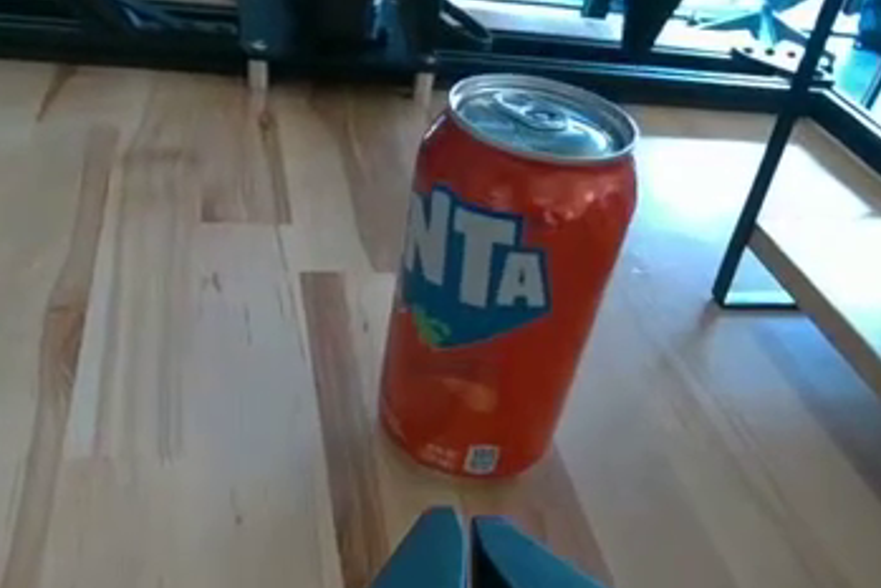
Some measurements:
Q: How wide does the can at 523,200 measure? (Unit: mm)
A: 62 millimeters
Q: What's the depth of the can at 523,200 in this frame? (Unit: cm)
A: 22 centimeters
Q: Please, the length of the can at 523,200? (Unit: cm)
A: 13 centimeters
